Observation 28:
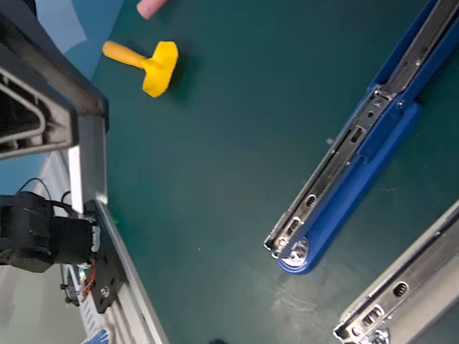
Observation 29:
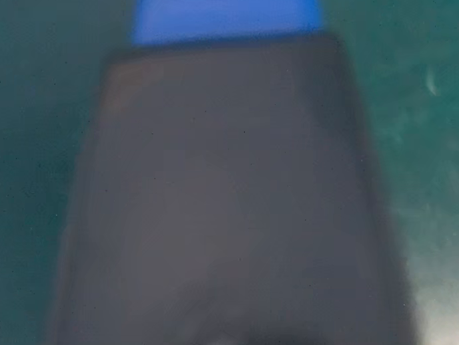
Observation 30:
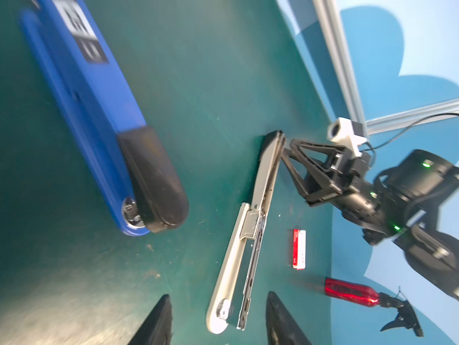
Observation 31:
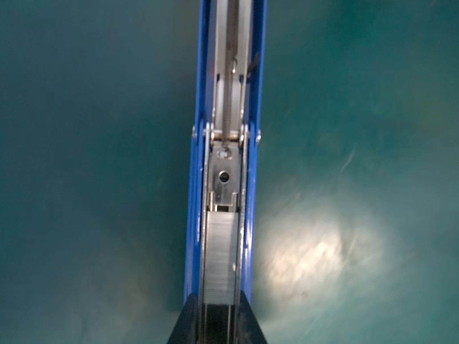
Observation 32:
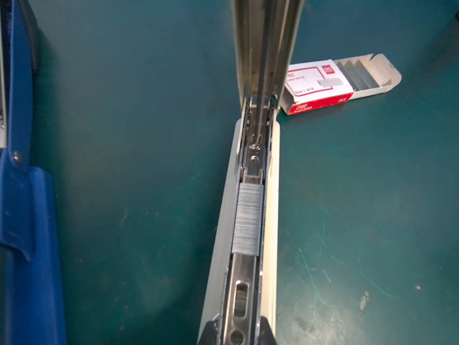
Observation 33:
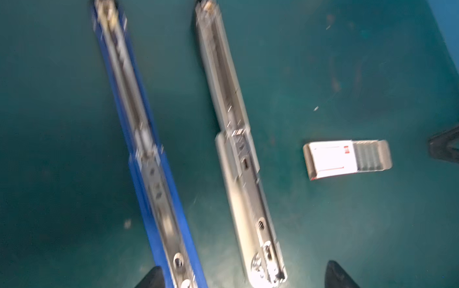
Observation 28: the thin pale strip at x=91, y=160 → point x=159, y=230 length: 321 mm
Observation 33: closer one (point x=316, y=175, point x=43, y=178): point x=43, y=178
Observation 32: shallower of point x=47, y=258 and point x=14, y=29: point x=47, y=258
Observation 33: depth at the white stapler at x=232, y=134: 212 mm
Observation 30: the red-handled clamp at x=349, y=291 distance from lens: 485 mm
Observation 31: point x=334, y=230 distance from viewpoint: 103 mm
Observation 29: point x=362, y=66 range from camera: 125 mm
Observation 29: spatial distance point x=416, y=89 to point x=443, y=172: 23 mm
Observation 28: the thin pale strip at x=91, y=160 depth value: 131 mm
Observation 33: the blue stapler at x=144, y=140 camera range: 187 mm
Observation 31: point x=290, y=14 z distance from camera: 101 mm
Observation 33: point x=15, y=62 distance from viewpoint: 195 mm
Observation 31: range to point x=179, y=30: 98 mm
